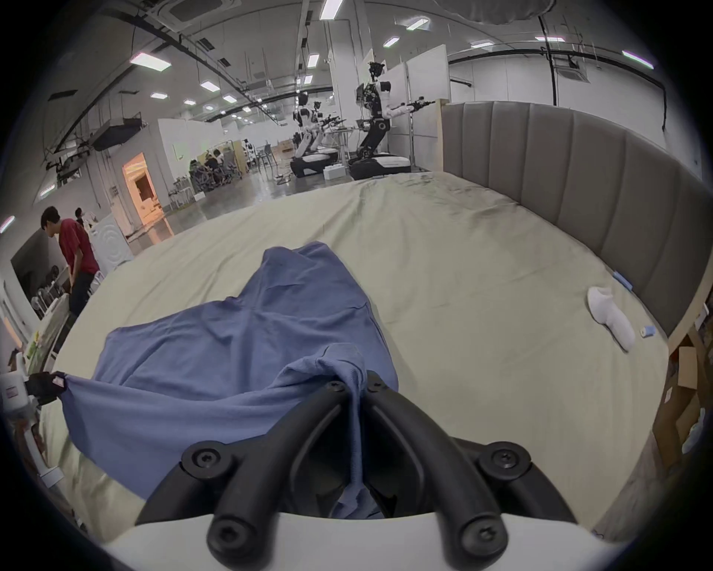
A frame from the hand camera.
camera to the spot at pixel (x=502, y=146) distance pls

I'd say 49.3 cm.

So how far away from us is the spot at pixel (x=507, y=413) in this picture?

14.6 cm, roughly.

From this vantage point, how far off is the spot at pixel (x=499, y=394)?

The spot at pixel (x=499, y=394) sits about 16.3 cm away.

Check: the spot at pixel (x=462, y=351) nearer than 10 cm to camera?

No.

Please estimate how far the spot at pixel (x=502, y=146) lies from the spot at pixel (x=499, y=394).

Around 75.0 cm, point to point.

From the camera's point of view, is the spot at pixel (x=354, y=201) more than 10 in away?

Yes.

